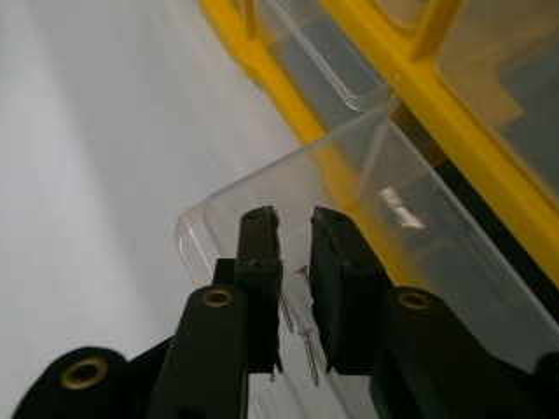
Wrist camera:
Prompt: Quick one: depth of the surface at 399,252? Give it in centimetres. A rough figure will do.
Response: Looks like 19 cm.

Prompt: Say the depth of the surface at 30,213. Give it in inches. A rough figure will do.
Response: The depth is 9 in.

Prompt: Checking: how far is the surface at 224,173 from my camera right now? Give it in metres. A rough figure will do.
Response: Looks like 0.24 m.

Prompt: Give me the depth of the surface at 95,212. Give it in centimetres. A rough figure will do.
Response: About 23 cm.

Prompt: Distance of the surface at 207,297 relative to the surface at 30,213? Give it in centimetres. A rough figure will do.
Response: Just about 22 cm.

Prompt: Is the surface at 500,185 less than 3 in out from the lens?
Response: No

